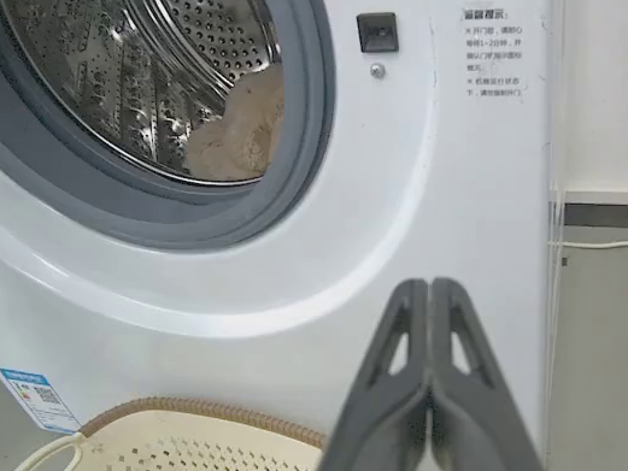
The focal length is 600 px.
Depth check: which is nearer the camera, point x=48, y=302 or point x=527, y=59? point x=527, y=59
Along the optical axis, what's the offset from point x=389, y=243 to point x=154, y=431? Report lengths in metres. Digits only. 0.205
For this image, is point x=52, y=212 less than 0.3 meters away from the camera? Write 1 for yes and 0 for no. 0
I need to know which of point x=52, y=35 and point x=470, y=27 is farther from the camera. point x=52, y=35
